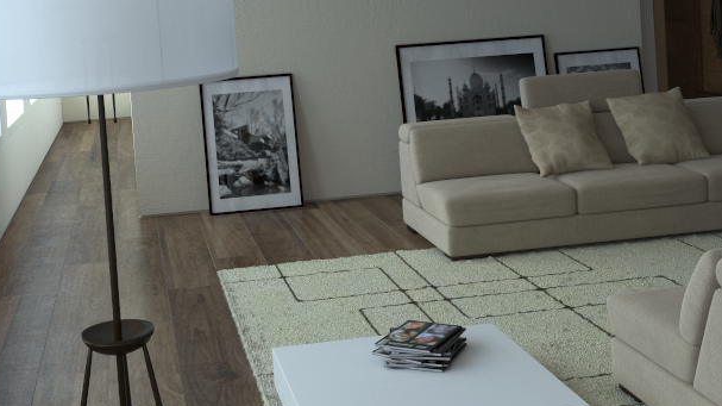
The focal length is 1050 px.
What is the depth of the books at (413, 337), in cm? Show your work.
Edge pixels: (374, 353), (463, 328)
True size ≈ 34.4 cm
Size in pixels = sqrt((463 - 374)^2 + (353 - 328)^2) = 92 px
Depth = focal length * true size / size in pixels = 1050 * 34.4 / 92 = 392.6 cm
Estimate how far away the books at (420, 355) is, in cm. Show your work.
Edge pixels: (388, 357), (466, 343)
True size ≈ 29.6 cm
Size in pixels = sqrt((466 - 388)^2 + (357 - 343)^2) = 79 px
Depth = focal length * true size / size in pixels = 1050 * 29.6 / 79 = 393.4 cm
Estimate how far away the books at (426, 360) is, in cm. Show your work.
Edge pixels: (385, 364), (466, 345)
True size ≈ 31.0 cm
Size in pixels = sqrt((466 - 385)^2 + (364 - 345)^2) = 83 px
Depth = focal length * true size / size in pixels = 1050 * 31.0 / 83 = 392.2 cm
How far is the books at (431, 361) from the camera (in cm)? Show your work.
Edge pixels: (385, 363), (466, 346)
True size ≈ 30.8 cm
Size in pixels = sqrt((466 - 385)^2 + (363 - 346)^2) = 83 px
Depth = focal length * true size / size in pixels = 1050 * 30.8 / 83 = 389.6 cm
